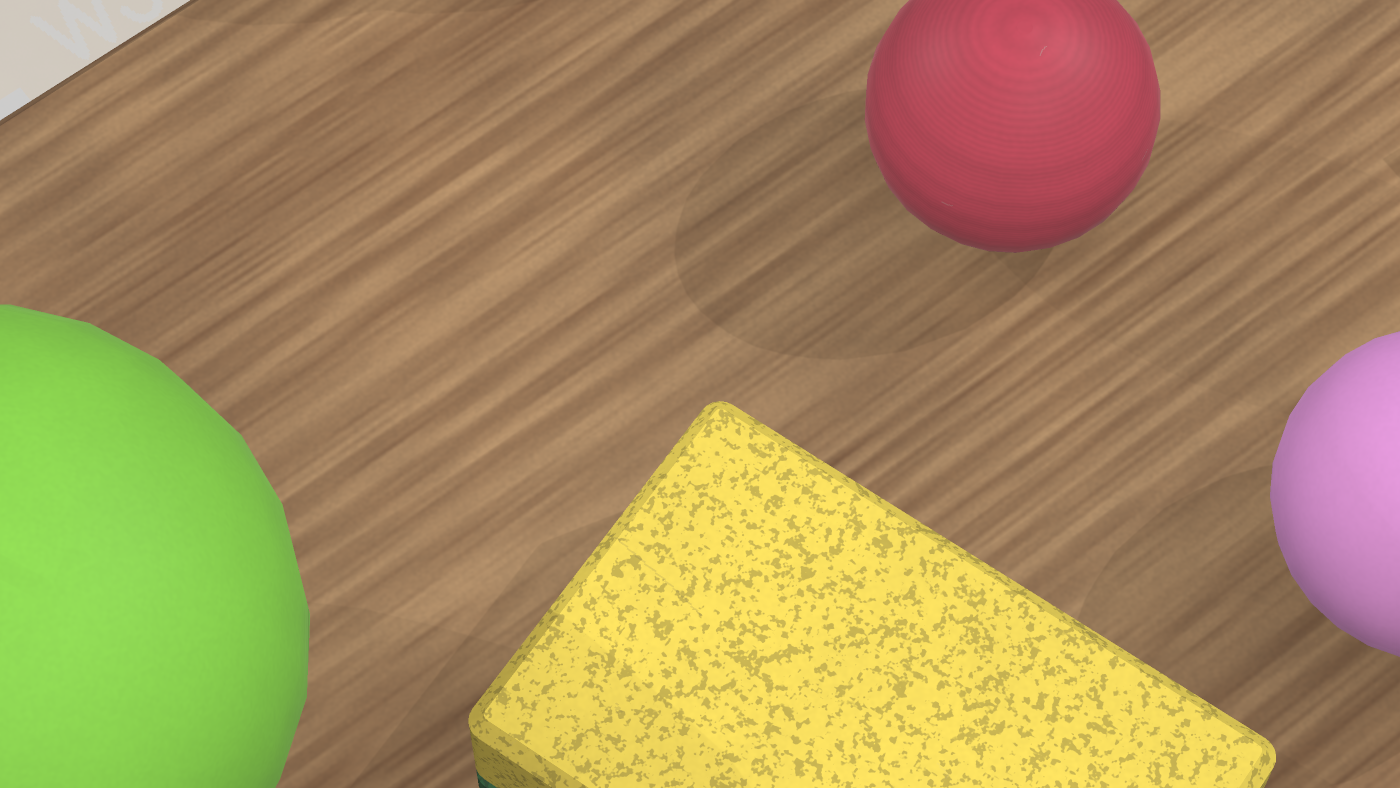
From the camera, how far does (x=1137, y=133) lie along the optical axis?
1.504 ft

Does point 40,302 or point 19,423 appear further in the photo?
point 40,302

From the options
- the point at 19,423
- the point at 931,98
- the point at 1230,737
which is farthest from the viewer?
the point at 931,98

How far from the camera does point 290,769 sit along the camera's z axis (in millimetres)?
449

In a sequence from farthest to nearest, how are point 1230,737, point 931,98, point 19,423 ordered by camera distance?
point 931,98 → point 1230,737 → point 19,423

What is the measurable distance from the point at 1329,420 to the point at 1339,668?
1.59 inches

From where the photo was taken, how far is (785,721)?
426 mm

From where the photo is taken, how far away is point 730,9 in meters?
0.500

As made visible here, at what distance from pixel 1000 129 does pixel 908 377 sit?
0.041 metres

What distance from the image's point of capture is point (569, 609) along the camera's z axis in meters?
0.432

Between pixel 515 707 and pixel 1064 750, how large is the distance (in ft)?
0.221

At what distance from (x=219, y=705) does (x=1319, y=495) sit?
0.138 metres

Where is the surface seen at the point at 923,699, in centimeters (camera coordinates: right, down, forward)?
(2.7, 3.8, 42.7)

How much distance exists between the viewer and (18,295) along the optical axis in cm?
47.9

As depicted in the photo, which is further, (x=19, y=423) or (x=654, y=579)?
(x=654, y=579)

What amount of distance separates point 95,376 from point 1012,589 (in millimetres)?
117

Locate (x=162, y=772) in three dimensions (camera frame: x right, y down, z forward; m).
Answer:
(-0.060, 0.042, 0.390)

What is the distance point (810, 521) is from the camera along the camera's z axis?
1.435 feet

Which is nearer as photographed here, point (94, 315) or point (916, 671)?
point (916, 671)

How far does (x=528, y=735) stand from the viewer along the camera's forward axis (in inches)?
16.73

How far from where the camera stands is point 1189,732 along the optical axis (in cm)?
42.5

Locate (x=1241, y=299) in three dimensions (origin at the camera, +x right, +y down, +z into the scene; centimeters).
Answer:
(7.5, -1.3, 48.0)

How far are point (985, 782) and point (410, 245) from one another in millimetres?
118
